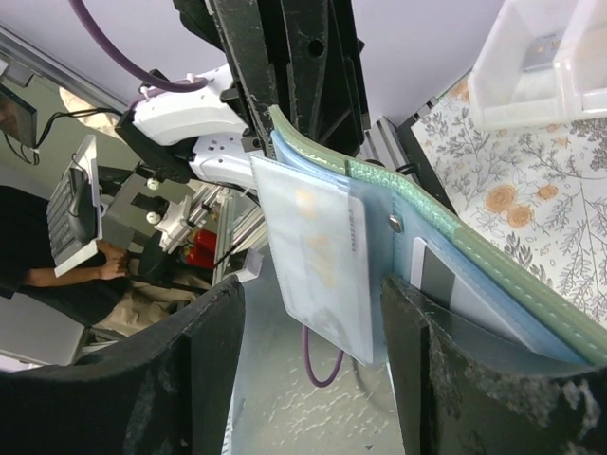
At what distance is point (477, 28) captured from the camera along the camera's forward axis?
695mm

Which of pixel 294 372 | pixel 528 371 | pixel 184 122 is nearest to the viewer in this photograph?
pixel 528 371

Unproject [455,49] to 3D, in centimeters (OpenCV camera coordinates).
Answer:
(27.0, -31.5, 71.8)

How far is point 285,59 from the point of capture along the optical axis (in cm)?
20.5

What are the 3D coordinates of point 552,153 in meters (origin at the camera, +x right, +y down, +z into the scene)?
(0.290, -0.087, 0.468)

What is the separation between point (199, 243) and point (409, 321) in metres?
2.772

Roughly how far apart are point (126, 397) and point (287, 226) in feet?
0.364

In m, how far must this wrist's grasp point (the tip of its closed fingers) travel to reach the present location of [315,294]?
0.027

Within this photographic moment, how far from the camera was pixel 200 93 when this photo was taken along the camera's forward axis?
406mm

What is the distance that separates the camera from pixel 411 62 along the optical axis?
730 millimetres

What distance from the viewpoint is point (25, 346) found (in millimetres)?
1924

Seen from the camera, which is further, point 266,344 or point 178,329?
point 266,344

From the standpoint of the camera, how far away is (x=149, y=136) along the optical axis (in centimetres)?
50.4

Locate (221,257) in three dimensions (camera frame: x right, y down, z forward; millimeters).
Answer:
(-215, 79, 1086)

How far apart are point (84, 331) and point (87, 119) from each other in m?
1.778

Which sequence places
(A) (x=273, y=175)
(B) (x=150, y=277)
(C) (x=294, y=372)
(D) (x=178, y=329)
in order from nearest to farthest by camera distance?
(D) (x=178, y=329) → (A) (x=273, y=175) → (C) (x=294, y=372) → (B) (x=150, y=277)

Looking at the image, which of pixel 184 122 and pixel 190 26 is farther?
pixel 184 122

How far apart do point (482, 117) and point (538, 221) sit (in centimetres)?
16.2

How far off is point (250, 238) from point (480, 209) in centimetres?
60.7

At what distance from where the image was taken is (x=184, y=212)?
56.17 inches

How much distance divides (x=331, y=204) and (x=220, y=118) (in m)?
0.293

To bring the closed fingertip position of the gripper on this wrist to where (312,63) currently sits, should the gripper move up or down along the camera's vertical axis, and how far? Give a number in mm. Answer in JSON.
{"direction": "up", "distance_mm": 97}

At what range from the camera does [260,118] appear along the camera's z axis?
8.36 inches

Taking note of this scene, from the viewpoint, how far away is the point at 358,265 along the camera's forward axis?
145 mm

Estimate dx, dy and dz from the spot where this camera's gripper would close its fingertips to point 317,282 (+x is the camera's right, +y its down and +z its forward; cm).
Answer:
(0.2, 0.3, 2.1)

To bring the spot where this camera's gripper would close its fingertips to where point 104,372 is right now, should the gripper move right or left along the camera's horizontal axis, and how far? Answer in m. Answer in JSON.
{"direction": "left", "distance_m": 0.034}
